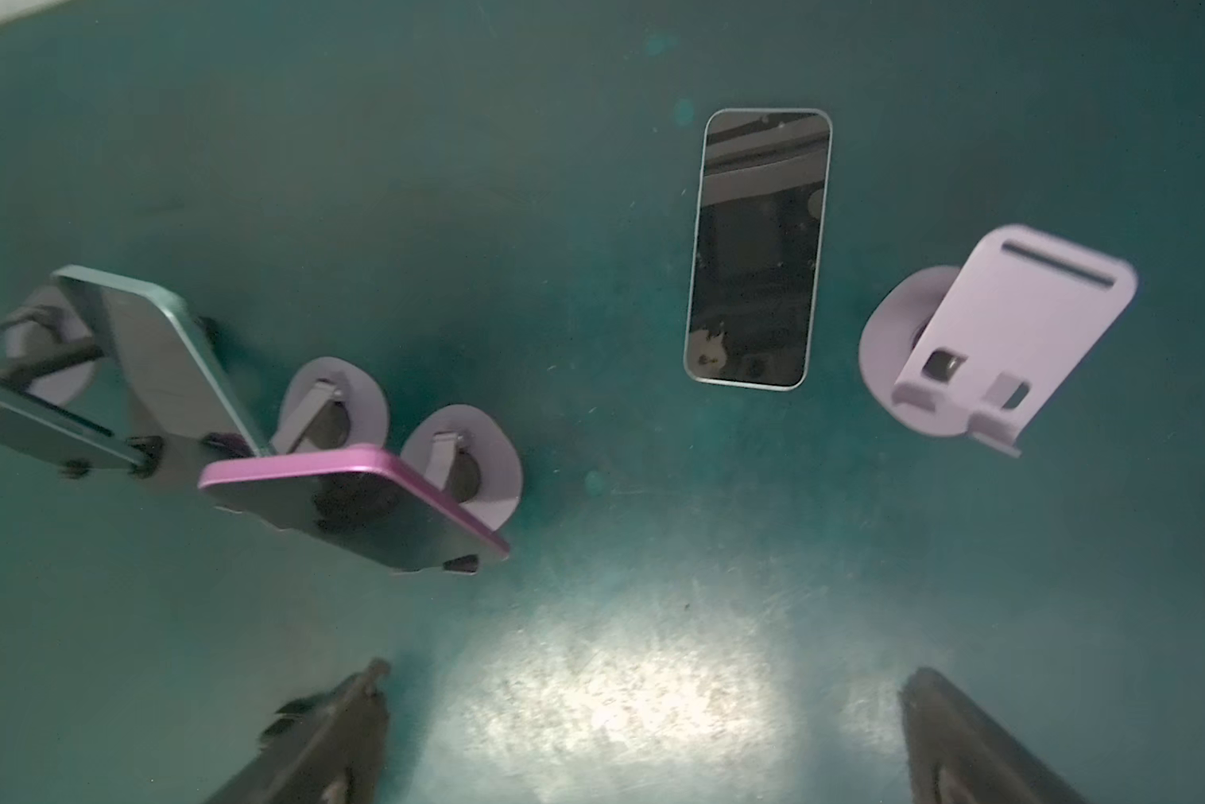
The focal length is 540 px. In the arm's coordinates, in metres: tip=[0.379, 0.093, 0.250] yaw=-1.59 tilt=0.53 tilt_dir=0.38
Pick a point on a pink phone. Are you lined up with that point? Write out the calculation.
Pink phone: at (354, 498)
Spot straight below the gripper: (724, 492)
Gap right in the image ~ -0.128 m
Gap up in the image ~ 0.016 m
Image right, in the arm's axes = (cos(yaw), sin(yaw)) = (cos(-1.59), sin(-1.59)) = (-0.019, -1.000)
Image up, in the arm's axes = (-sin(yaw), cos(yaw)) = (1.000, -0.019)
Move = gap right * image right + gap up * image up = -0.128 * (-0.019, -1.000) + 0.016 * (1.000, -0.019) = (0.018, 0.128) m
New position = tip + move = (0.379, 0.093) + (0.018, 0.128) = (0.397, 0.221) m
Length of the move = sqrt(0.018**2 + 0.128**2) = 0.129 m
Lined up (within 0.02 m)? 0.129 >= 0.02, so no
